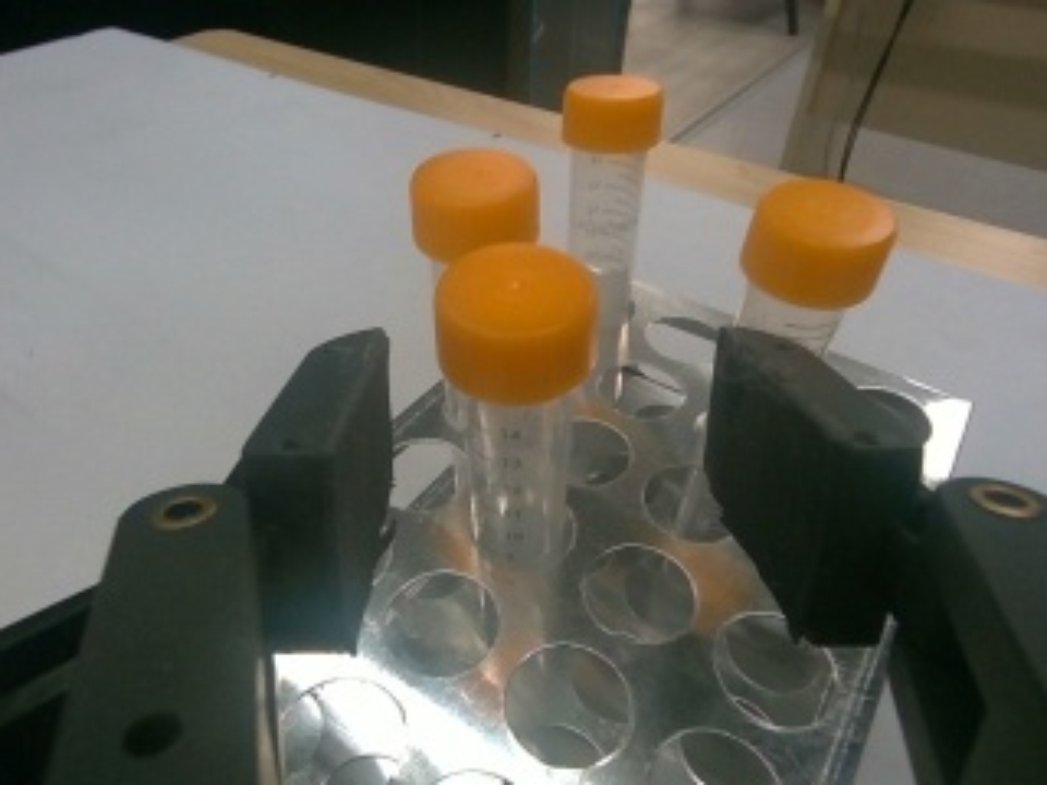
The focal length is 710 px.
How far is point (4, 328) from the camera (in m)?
0.293
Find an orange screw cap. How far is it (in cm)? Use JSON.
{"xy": [472, 188], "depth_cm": 11.1}
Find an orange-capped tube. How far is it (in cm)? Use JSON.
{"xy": [518, 289], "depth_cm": 8.3}
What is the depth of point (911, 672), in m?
0.073
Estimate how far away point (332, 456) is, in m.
0.074
